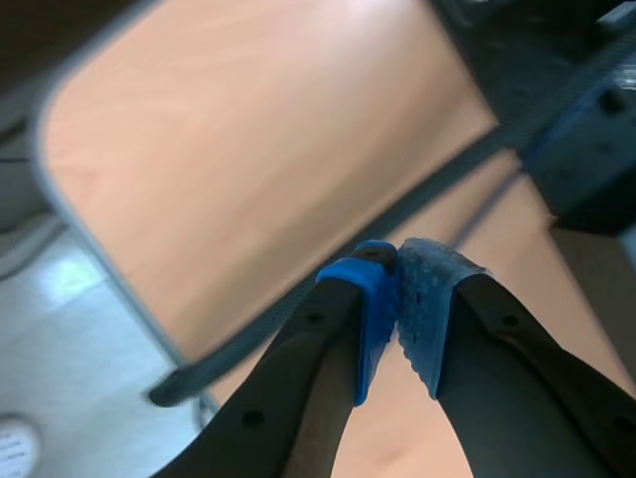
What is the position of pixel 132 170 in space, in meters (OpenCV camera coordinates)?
(-0.106, -0.039, 0.305)

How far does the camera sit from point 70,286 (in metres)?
1.001

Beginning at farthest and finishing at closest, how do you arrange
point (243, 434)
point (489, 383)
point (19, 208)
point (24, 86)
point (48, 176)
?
point (19, 208) > point (24, 86) > point (48, 176) > point (489, 383) > point (243, 434)

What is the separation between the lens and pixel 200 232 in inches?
12.18

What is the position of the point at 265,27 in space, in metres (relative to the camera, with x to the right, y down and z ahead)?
(-0.030, -0.123, 0.303)

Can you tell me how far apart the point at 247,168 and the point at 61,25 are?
0.272 m

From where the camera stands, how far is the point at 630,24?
0.854 ft

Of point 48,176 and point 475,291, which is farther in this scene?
point 48,176

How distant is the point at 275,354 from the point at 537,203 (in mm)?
282

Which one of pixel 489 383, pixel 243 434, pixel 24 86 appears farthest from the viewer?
pixel 24 86

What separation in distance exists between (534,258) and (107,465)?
1001 mm

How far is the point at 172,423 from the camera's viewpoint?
1.041m

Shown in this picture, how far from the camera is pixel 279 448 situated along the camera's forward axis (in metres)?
0.064

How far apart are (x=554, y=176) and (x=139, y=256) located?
0.256m

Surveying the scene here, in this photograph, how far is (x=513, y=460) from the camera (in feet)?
0.264

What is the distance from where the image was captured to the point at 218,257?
311 mm

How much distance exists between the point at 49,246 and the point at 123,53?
31.61 inches

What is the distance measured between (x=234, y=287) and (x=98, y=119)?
0.123 metres

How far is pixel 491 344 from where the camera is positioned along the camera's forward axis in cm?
8.5

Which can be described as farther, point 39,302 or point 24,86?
point 39,302

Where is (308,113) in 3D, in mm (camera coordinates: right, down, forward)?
(-5, -74, 308)

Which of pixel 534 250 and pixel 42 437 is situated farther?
pixel 42 437

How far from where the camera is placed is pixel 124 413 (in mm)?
1031
